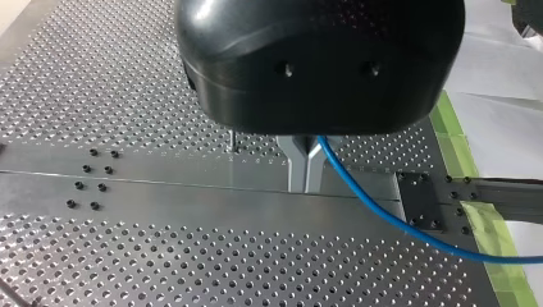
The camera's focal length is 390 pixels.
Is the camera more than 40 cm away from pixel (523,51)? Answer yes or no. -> Yes
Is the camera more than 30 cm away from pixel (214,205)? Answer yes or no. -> Yes
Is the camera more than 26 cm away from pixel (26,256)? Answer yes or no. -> Yes
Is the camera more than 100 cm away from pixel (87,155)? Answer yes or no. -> No
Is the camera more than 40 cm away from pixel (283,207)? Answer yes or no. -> Yes
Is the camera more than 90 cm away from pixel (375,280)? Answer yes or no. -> No
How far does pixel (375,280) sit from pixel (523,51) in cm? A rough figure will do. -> 68
